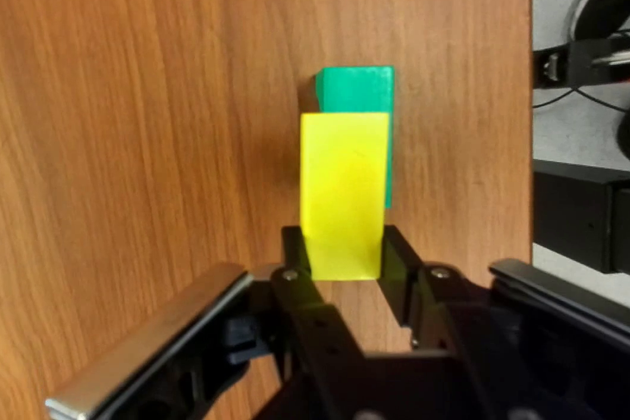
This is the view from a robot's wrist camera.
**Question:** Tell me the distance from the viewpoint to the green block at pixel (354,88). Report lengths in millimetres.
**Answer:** Approx. 176 mm

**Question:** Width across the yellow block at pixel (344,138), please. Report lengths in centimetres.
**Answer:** Approx. 2.9 cm

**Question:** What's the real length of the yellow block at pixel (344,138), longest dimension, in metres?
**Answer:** Approx. 0.059 m

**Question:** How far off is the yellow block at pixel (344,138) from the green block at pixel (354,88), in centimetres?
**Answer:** Approx. 3.9 cm

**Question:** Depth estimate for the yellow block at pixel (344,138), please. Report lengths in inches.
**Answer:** Approx. 5.8 in

